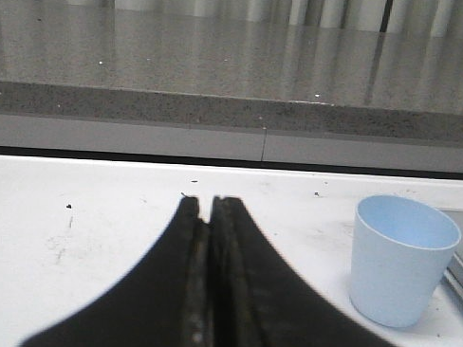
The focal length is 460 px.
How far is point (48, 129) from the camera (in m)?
0.577
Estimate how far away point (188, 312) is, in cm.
6.6
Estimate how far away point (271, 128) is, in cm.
58.6
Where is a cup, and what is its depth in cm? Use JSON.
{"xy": [400, 260], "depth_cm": 33.8}
